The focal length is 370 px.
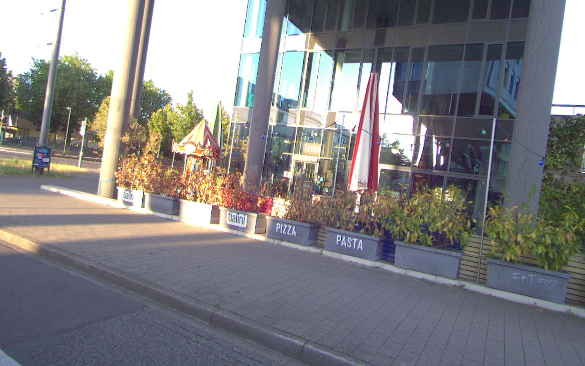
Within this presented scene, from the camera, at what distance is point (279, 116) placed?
17895 mm

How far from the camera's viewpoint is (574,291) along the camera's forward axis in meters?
5.54

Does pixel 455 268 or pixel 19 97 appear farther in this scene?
pixel 19 97

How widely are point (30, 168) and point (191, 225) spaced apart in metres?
16.5

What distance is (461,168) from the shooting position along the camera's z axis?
13881mm

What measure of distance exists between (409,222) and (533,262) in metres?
1.92

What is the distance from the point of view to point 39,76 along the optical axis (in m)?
60.3

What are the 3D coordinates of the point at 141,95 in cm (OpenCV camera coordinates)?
(-559, -309, 1372)

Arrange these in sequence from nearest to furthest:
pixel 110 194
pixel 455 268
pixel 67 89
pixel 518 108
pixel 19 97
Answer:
1. pixel 455 268
2. pixel 518 108
3. pixel 110 194
4. pixel 19 97
5. pixel 67 89

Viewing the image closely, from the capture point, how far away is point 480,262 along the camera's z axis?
6.01m

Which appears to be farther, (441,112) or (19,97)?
(19,97)

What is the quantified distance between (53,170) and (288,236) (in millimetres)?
18443

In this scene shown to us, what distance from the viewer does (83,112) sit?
6510 cm

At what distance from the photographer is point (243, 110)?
1897 cm

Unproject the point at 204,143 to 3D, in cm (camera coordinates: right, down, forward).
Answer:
(-276, -118, 1162)

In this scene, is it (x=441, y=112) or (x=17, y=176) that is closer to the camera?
(x=441, y=112)

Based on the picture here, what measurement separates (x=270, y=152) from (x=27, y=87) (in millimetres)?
61559

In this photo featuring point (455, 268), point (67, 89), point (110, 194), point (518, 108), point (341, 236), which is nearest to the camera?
point (455, 268)

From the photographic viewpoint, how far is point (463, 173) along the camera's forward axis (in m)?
13.8

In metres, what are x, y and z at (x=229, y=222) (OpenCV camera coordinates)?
(-1.36, 0.82, 8.07)

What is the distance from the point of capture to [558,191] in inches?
650

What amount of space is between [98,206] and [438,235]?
329 inches

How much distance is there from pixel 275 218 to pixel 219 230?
1417mm
